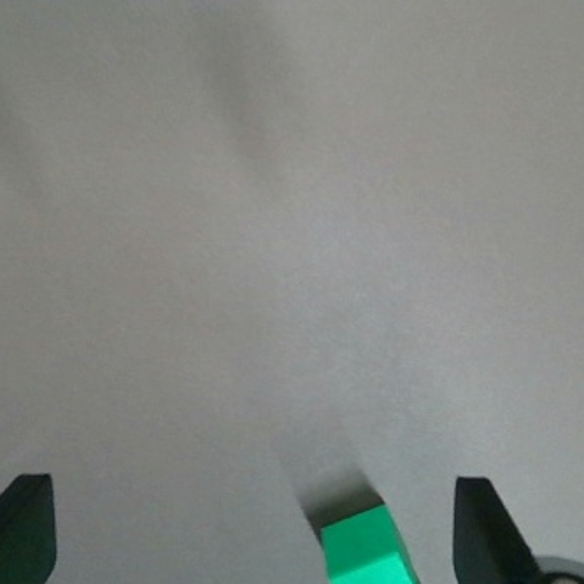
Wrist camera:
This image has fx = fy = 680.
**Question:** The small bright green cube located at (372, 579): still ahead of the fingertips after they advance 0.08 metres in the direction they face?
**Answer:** Yes.

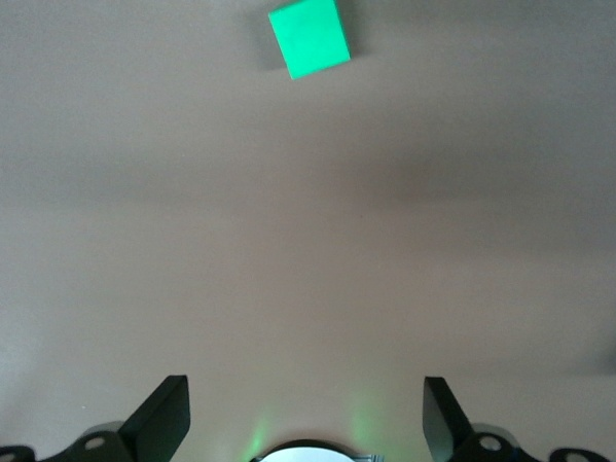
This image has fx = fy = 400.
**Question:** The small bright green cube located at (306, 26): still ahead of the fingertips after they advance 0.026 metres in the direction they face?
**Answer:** Yes.

